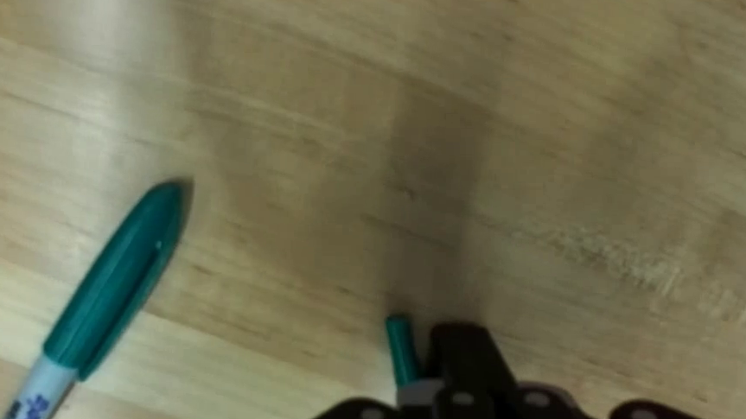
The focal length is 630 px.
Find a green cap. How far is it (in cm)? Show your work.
Position in the image: (124, 273)
Endpoints: (65, 367), (182, 183)
Apparent size = √((182 − 65)² + (367 − 183)²) = 218 px
True size ≈ 5.5 cm
Distance from the camera = focal length × true size / apparent size = 630 × 5.5 / 218 = 15.9 cm
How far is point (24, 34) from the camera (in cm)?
14.7
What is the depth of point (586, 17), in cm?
14.6
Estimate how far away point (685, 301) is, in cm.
16.5
